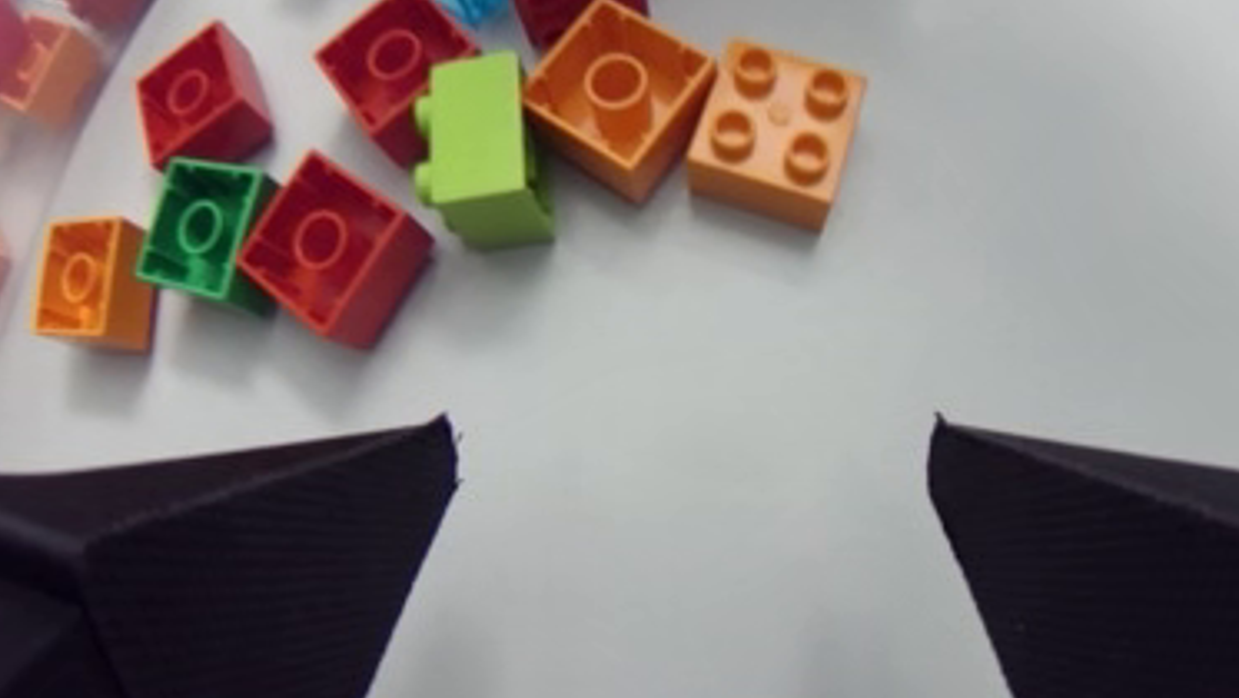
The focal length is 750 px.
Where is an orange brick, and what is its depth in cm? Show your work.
Location: (782, 108)
Edges: (705, 112), (845, 155)
Apparent span = sqrt((845 - 705)^2 + (155 - 112)^2) = 146 px
Physical span: about 3.0 cm
Distance from the camera = focal length * physical span / apparent span = 750 * 3.0 / 146 = 15.4 cm
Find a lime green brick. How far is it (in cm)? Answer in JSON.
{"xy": [479, 171], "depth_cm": 14.1}
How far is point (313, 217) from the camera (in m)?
0.150
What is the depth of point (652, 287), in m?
0.166
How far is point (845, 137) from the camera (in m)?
0.155
